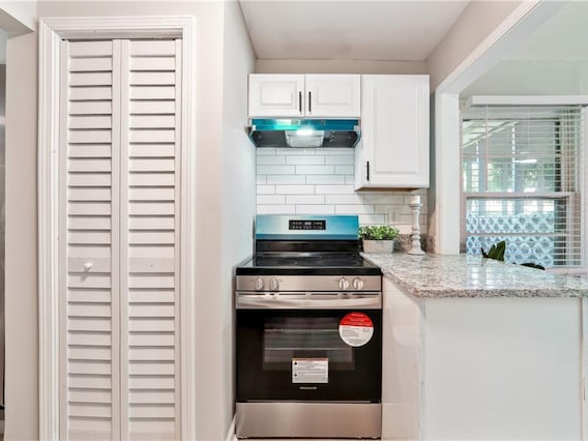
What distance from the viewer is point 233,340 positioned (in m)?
1.73

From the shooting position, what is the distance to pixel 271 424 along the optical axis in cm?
174

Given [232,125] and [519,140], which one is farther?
[519,140]

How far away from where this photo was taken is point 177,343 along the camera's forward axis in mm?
1509

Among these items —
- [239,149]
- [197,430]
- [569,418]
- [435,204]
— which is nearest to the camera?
[569,418]

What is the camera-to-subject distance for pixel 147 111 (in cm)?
152

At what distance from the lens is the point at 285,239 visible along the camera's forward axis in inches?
93.5

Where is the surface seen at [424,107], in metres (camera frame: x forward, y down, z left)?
(2.14, -0.77, -0.89)

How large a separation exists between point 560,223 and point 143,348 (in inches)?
127

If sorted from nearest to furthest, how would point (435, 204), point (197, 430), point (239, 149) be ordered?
point (197, 430) < point (239, 149) < point (435, 204)

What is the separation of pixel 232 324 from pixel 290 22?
1845 mm

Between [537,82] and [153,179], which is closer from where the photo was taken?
[153,179]

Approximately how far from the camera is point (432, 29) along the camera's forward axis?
204 centimetres

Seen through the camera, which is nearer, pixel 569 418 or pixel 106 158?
pixel 569 418

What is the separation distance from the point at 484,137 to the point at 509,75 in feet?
1.81

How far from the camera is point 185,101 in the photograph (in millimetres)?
1484

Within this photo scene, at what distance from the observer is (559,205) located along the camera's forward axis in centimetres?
264

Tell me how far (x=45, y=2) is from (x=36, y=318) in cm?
149

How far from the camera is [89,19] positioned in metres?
1.51

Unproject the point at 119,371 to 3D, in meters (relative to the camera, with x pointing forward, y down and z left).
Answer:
(1.53, 0.71, 0.82)

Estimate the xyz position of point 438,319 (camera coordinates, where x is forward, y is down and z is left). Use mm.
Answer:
(1091, 343, -502)

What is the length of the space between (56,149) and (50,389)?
1132mm

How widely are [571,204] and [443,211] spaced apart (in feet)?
4.45
